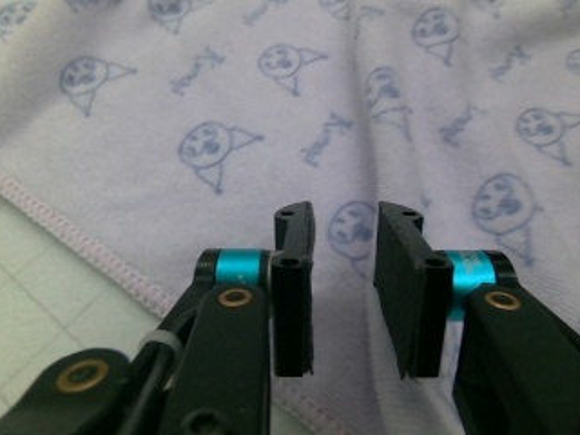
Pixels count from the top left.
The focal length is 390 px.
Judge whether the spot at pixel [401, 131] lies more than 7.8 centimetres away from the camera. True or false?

True.

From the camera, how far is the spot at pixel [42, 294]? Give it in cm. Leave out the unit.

11.3

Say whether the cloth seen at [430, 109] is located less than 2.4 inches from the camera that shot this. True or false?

False.

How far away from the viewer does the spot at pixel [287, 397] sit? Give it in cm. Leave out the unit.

10.1

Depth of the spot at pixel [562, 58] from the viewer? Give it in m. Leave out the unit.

0.173

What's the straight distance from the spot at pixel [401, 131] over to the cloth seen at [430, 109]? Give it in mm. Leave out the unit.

21

